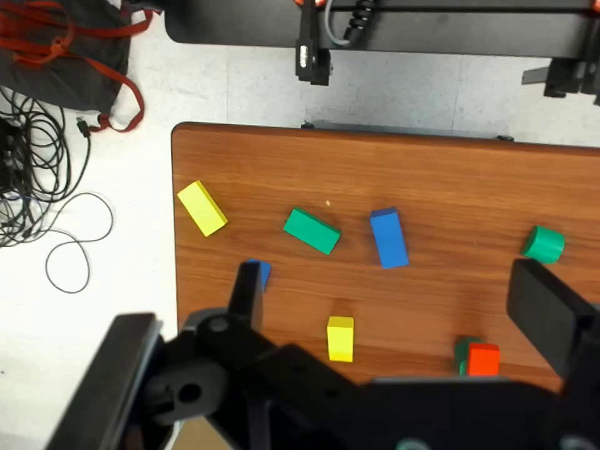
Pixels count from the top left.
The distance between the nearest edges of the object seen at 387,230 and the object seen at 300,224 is 4 centimetres.
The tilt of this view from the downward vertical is 20 deg.
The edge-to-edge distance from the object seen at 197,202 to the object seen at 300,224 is 7 centimetres.
